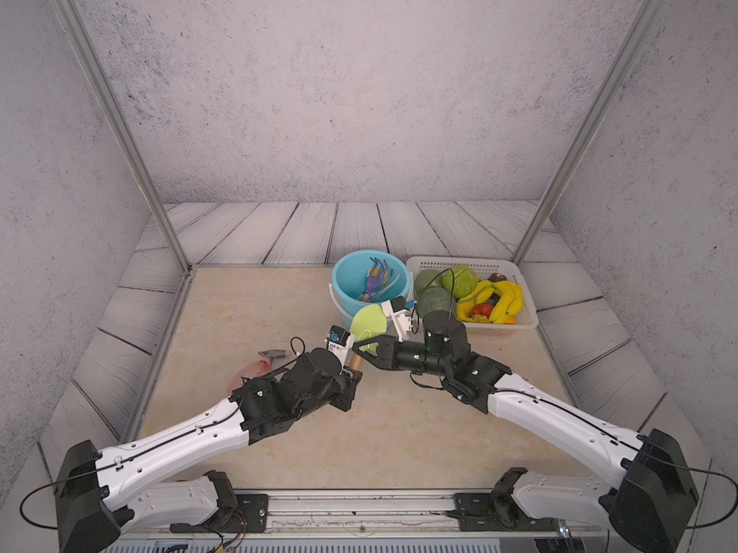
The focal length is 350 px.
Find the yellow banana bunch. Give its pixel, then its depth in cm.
(510, 302), 97.4 cm
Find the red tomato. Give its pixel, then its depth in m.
(486, 310), 0.992 m
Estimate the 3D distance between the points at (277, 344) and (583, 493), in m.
0.753
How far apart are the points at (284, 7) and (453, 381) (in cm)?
81.5
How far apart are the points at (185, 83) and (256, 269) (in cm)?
59.2
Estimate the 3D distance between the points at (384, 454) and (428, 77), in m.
0.903
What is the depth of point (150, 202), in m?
1.043
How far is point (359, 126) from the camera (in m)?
0.910
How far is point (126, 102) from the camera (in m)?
0.859
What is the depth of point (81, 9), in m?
0.723
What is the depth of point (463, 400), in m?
0.576
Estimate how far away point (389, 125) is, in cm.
90.7
